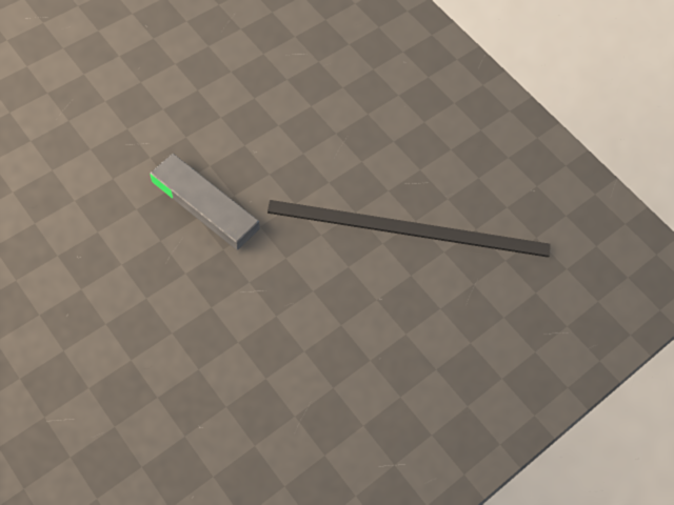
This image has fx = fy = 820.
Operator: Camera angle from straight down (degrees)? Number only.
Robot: 27
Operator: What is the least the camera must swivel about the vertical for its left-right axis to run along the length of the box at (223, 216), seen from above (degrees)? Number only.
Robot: 40
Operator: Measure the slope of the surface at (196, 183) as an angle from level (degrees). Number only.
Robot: 0
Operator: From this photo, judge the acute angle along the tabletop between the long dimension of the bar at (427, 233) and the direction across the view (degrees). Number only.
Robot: 8
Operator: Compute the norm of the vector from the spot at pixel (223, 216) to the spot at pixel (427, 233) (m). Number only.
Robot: 0.154
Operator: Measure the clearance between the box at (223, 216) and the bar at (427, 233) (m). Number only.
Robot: 0.015
